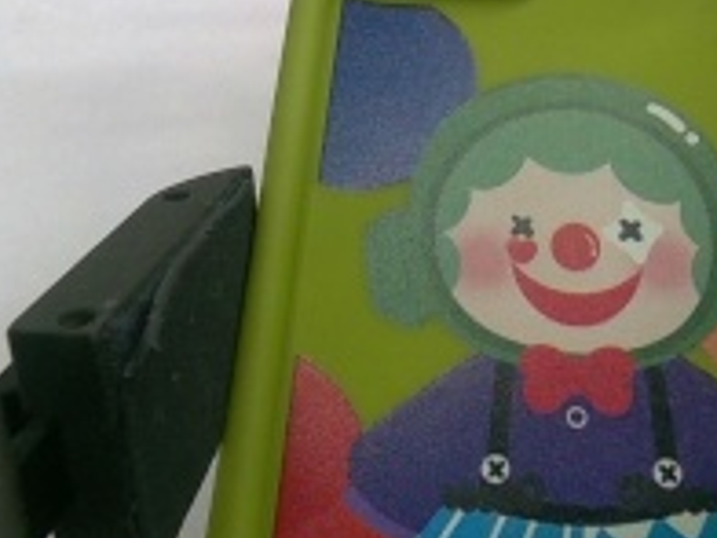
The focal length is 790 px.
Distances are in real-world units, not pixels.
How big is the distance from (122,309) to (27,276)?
0.369ft

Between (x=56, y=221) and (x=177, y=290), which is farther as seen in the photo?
(x=56, y=221)

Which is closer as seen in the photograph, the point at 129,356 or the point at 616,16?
the point at 129,356

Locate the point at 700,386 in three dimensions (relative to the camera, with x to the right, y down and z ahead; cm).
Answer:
(3.4, 1.2, 7.6)

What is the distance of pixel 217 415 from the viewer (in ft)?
0.272

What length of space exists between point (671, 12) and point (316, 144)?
0.047 metres

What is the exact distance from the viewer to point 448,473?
0.254 ft

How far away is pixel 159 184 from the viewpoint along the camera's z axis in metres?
0.195

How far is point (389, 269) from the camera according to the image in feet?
0.280

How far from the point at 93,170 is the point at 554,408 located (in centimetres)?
14.6

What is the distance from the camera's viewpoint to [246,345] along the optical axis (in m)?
0.084

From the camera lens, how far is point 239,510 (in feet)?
0.255

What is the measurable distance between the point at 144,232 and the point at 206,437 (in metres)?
0.021

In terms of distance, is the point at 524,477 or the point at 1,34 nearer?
the point at 524,477

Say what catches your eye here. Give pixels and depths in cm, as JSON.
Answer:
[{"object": "case", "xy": [587, 298], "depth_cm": 8.1}]

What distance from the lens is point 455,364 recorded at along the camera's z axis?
0.081 metres

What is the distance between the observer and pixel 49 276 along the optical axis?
0.171 metres

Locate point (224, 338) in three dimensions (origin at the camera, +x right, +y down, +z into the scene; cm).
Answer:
(-1.3, 0.7, 8.3)
